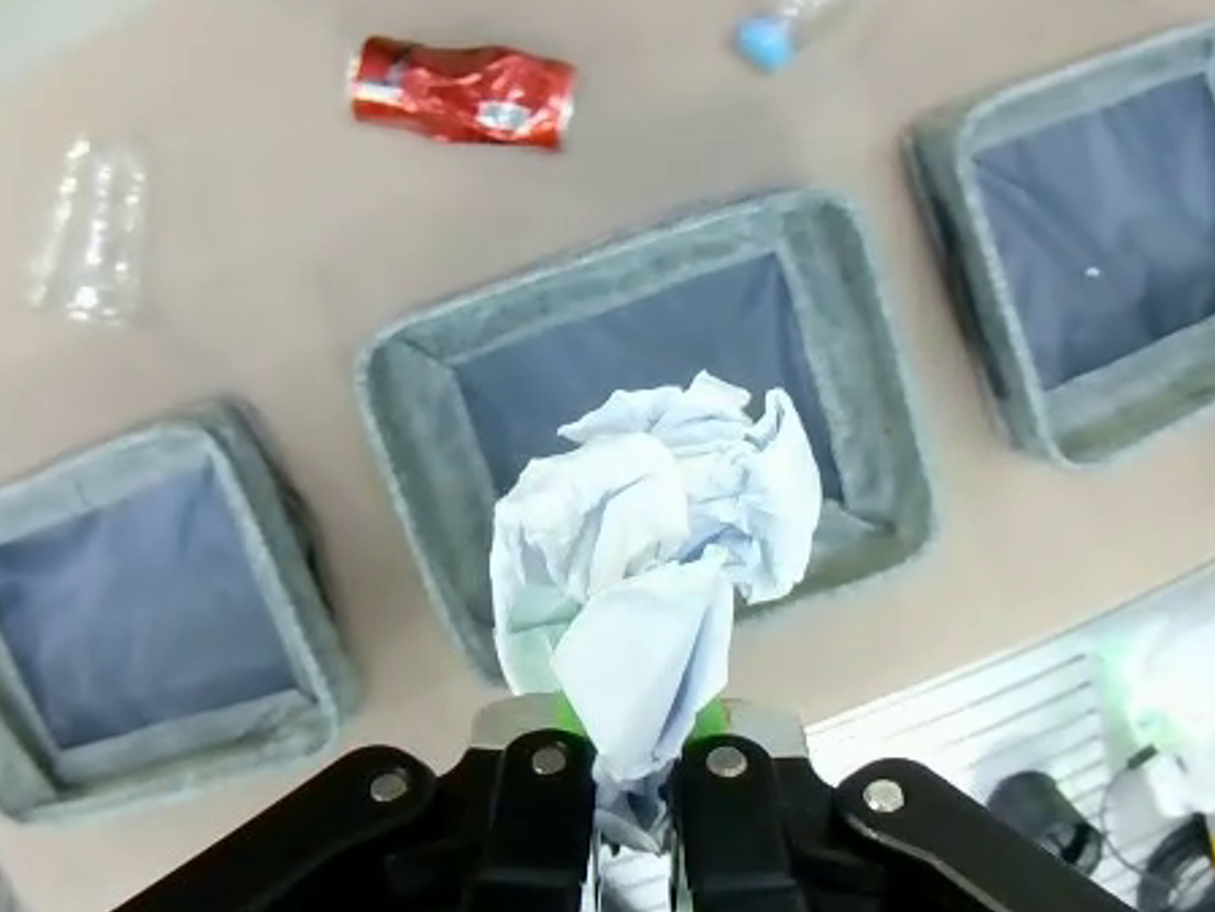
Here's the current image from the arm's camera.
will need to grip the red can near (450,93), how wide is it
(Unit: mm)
For the red can near (450,93), the width is 51 millimetres.
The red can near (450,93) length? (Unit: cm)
Judging from the image, the red can near (450,93) is about 12.6 centimetres long.
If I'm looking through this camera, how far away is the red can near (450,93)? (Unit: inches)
Relative to the camera, the red can near (450,93) sits at a depth of 20.5 inches.
